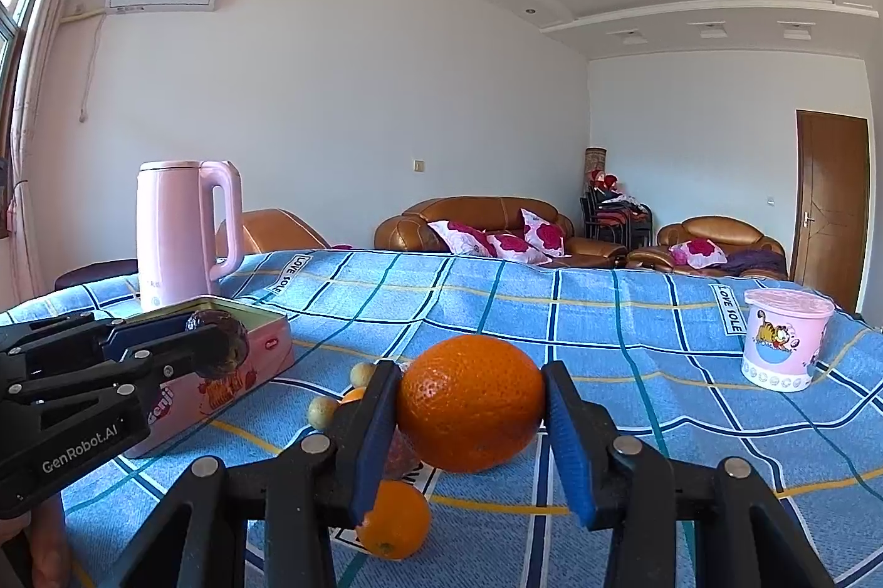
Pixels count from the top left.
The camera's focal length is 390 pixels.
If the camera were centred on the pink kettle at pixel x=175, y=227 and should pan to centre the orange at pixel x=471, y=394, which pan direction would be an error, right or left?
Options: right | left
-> left
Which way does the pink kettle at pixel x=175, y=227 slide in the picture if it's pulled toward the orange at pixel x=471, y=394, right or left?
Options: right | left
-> right
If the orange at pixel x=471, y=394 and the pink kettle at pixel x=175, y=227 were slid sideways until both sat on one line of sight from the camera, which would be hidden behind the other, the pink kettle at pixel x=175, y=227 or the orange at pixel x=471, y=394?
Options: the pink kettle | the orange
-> the pink kettle
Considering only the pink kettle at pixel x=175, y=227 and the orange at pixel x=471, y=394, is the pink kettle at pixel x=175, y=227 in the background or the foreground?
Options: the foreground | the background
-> the background
